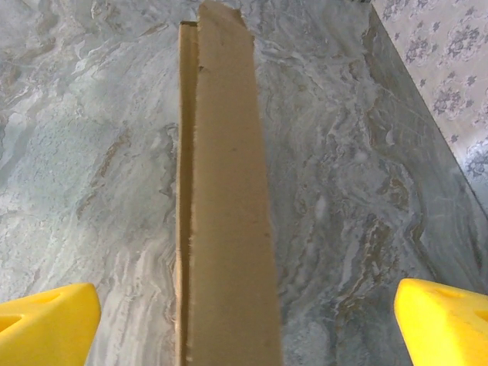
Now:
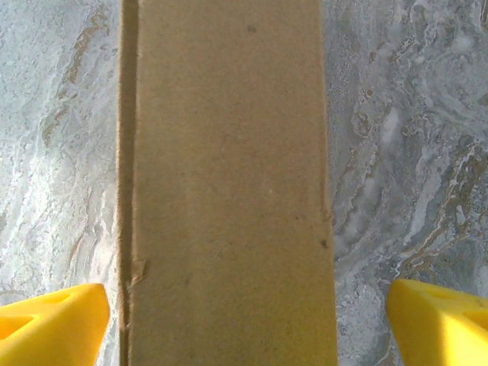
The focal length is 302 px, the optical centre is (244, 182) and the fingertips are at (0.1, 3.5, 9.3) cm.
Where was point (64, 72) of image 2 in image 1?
[97, 169]
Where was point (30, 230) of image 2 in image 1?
[58, 281]
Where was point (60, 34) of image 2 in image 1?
[97, 145]
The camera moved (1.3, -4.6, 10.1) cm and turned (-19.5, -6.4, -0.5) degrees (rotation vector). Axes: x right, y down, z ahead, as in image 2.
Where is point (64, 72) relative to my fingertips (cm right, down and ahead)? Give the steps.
In image 1: (97, 169)
Lens distortion: small
Without the rotation = (97, 169) rotated by (19.5, 6.4, 0.5) degrees = (128, 62)
Disparity in x = 128 - 64 = 64 px
Pixels from centre = 128 - 244 = -116 px
Depth = (focal length × move right - pixels from centre × move ahead) / disparity = (302 × 1.3 - (-116) × 10.1) / 64 = (392.6 - (-1171.6)) / 64 = 1564.2 / 64 = 24.4 cm
Right of the camera ≈ -14.8 cm
Down from the camera ≈ -9.0 cm
Offset = (right, down, depth) - fingertips = (-14.8, -9.0, 24.4) - (0.1, 3.5, 9.3) = (-14.9, -12.5, 15.1) cm
Is that point where the fingertips would close? no
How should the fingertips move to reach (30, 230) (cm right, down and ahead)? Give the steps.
In image 1: (58, 281)
Lens distortion: small
Without the rotation = (58, 281) rotated by (19.5, 6.4, 0.5) degrees = (109, 171)
Disparity in x = 109 - 30 = 79 px
Pixels from centre = 109 - 244 = -135 px
Depth = (focal length × move right - pixels from centre × move ahead) / disparity = (302 × 1.3 - (-135) × 10.1) / 79 = (392.6 - (-1363.5)) / 79 = 1756.1 / 79 = 22.2 cm
Right of the camera ≈ -16.0 cm
Down from the camera ≈ 3.6 cm
Offset = (right, down, depth) - fingertips = (-16.0, 3.6, 22.2) - (0.1, 3.5, 9.3) = (-16.1, 0.1, 12.9) cm
Is that point where the fingertips would close? no
